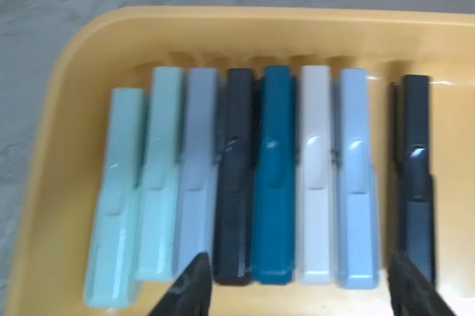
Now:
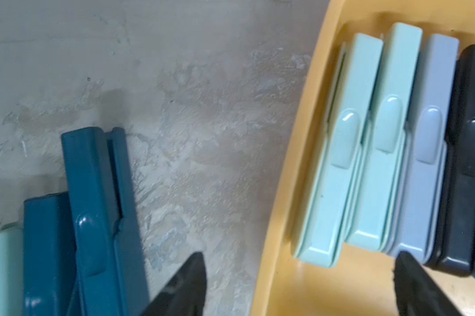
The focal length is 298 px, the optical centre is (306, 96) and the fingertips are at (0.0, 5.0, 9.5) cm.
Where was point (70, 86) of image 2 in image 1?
out of view
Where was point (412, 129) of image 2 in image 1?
[182, 162]
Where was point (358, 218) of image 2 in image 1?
[139, 257]
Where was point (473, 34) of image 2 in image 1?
[241, 55]
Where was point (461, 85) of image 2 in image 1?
[224, 109]
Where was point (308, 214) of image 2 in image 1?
[90, 265]
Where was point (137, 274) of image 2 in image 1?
out of view
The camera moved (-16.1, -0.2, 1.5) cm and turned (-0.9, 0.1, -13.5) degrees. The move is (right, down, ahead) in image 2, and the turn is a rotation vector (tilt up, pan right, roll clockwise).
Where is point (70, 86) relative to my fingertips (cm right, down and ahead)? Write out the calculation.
In image 1: out of view, so can't triangulate
Estimated depth: about 22.8 cm
Right of the camera = (x - centre x) * depth / focal length = (70 - 306) * 22.8 / 298 = -18.1 cm
Down from the camera = (y - centre y) * depth / focal length = (86 - 96) * 22.8 / 298 = -0.8 cm
Offset = (right, down, depth) - fingertips = (-18.1, -0.8, 22.8) - (0.0, 5.0, 9.5) = (-18.1, -5.8, 13.3) cm
Between the fingers? no
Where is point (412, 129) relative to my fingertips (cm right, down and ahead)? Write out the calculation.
In image 1: (182, 162)
Lens distortion: small
With the camera's turn undone = (182, 162) rotated by (0.9, -0.1, 13.5) degrees = (170, 126)
Disparity in x = 170 - 412 = -242 px
Pixels from centre = 170 - 306 = -136 px
Depth = (focal length * move right - pixels from centre * move ahead) / disparity = (298 * (-16.1) - (-136) * 1.5) / (-242) = (-4797.8 - (-204)) / (-242) = -4593.8 / (-242) = 19.0 cm
Right of the camera: about 6.7 cm
Down from the camera: about 1.9 cm
Offset = (right, down, depth) - fingertips = (6.7, 1.9, 19.0) - (0.0, 5.0, 9.5) = (6.7, -3.1, 9.5) cm
Between the fingers? no
